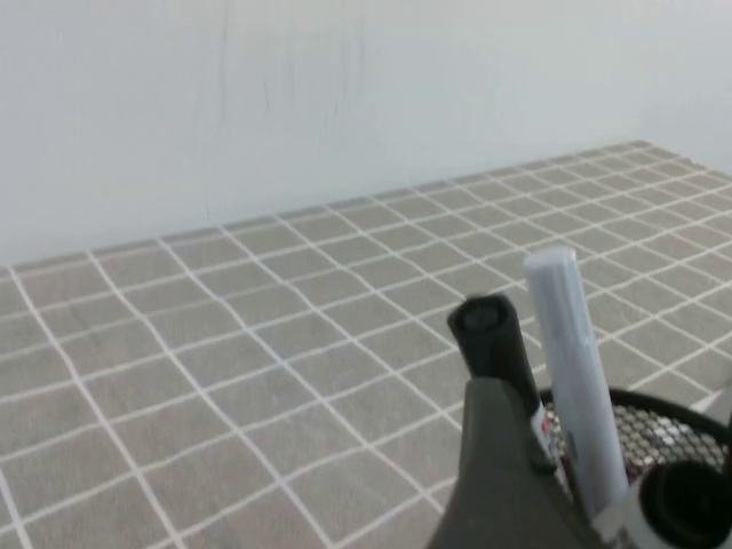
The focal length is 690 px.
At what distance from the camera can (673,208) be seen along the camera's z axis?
64.1 cm

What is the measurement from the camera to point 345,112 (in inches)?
22.19

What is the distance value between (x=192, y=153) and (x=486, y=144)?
1.000 feet

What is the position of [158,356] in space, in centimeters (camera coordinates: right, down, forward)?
(-10.9, 3.9, 37.7)

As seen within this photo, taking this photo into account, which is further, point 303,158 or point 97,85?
point 303,158

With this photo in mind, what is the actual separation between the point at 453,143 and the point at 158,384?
39.6 centimetres

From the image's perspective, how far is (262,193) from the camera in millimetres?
548

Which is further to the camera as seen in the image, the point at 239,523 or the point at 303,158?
the point at 303,158

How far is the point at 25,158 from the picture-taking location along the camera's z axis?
0.435 meters

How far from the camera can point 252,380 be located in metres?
0.364

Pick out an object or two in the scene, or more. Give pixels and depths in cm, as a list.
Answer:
- black marker (491, 332): 15.8 cm

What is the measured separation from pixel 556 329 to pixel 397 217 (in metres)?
0.391

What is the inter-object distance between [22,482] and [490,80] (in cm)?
51.6

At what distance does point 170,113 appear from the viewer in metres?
0.477

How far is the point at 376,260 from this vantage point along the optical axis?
49.9 centimetres

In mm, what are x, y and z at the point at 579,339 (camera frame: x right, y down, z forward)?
(59, 15, 187)

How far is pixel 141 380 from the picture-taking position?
1.174 feet

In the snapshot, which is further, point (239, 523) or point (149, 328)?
point (149, 328)
